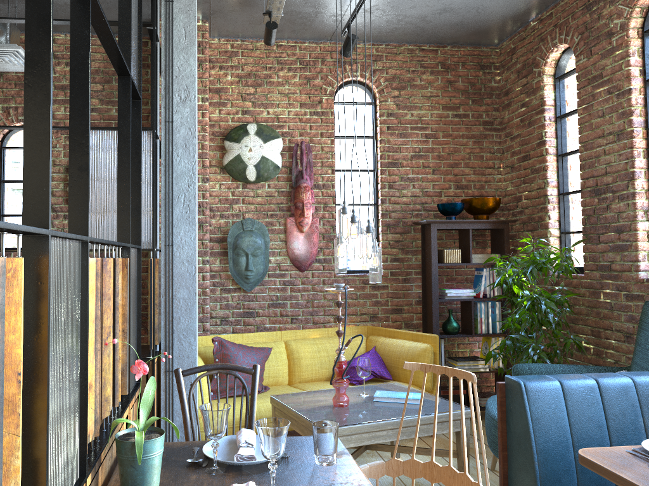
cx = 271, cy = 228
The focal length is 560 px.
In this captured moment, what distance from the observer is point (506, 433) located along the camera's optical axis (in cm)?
252

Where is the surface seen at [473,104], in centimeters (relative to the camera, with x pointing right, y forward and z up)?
(186, 515, 115)

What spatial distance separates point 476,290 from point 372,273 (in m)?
1.87

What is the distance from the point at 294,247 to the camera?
4.85 metres

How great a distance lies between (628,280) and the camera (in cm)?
358

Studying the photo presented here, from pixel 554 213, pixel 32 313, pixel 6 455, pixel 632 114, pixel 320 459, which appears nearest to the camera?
pixel 6 455

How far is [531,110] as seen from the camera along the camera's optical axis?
4655mm

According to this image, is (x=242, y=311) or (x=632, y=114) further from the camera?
(x=242, y=311)

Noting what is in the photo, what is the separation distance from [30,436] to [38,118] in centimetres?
61

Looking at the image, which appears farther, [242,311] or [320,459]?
[242,311]

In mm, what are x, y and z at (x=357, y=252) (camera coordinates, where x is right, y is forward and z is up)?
(498, 3246, -137)

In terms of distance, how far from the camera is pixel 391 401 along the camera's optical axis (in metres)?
3.30

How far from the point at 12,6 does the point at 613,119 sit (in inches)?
174

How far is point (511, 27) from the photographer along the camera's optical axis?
4794 mm

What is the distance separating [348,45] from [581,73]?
1683 mm

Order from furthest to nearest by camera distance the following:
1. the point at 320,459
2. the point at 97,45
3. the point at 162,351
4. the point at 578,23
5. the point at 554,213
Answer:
the point at 97,45, the point at 554,213, the point at 578,23, the point at 162,351, the point at 320,459

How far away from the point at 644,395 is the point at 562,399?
15.1 inches

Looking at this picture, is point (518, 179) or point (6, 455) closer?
point (6, 455)

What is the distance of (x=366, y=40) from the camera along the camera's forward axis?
5048 millimetres

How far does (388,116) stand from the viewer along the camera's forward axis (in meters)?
5.05

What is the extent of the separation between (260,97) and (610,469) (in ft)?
12.7

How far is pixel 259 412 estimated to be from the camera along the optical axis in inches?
146

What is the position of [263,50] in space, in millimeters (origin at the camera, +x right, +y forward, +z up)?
(-71, 4980, 1587)
